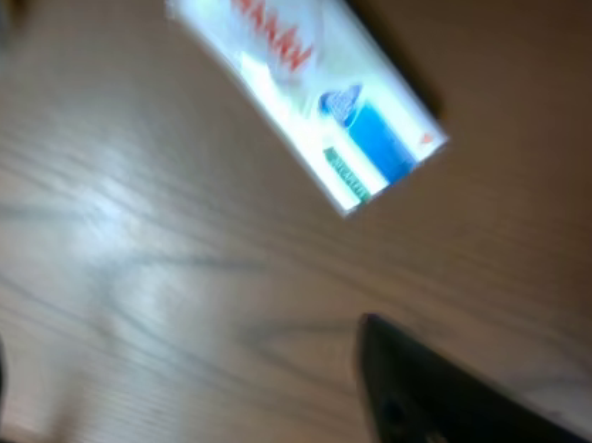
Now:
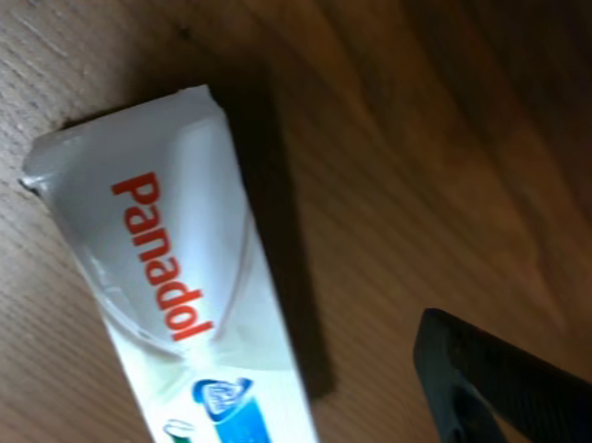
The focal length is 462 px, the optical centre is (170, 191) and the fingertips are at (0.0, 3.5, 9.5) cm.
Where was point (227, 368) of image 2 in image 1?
[337, 79]
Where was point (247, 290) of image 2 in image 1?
[327, 16]
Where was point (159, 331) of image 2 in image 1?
[281, 66]
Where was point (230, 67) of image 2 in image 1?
out of view
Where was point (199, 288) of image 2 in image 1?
[294, 23]
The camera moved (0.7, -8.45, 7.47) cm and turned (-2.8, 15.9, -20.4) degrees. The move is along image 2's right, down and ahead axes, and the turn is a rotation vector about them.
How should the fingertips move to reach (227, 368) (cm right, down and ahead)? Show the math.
Same point in image 1: (337, 79)
Lens distortion: small
Corrected for the turn = (337, 79) rotated by (2.8, -15.9, 20.4) degrees = (236, 104)
Parallax in y = 104 - 368 = -264 px
Pixels from centre = 104 - 191 = -87 px
Depth = (focal length × move down - pixels from centre × move ahead) / parallax = (462 × (-8.45) - (-87) × 7.47) / (-264) = (-3903.9 - (-649.89)) / (-264) = -3254.01 / (-264) = 12.3 cm
Right of the camera = (x - centre x) × depth / focal length = (227 - 170) × 12.3 / 462 = 1.5 cm
Down from the camera = (y - centre y) × depth / focal length = (368 - 191) × 12.3 / 462 = 4.7 cm
From the fingertips = (right, down, depth) - fingertips = (1.5, 4.7, 12.3) - (0.0, 3.5, 9.5) = (1.5, 1.2, 2.8) cm
Between the fingers? no
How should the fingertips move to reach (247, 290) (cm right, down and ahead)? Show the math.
Same point in image 1: (327, 16)
Lens distortion: small
Corrected for the turn = (327, 16) rotated by (2.8, -15.9, 20.4) degrees = (248, 44)
Parallax in y = 44 - 290 = -246 px
Pixels from centre = 44 - 191 = -147 px
Depth = (focal length × move down - pixels from centre × move ahead) / parallax = (462 × (-8.45) - (-147) × 7.47) / (-246) = (-3903.9 - (-1098.09)) / (-246) = -2805.81 / (-246) = 11.4 cm
Right of the camera = (x - centre x) × depth / focal length = (247 - 170) × 11.4 / 462 = 1.9 cm
Down from the camera = (y - centre y) × depth / focal length = (290 - 191) × 11.4 / 462 = 2.4 cm
From the fingertips = (right, down, depth) - fingertips = (1.9, 2.4, 11.4) - (0.0, 3.5, 9.5) = (1.9, -1.1, 1.9) cm
Between the fingers? no
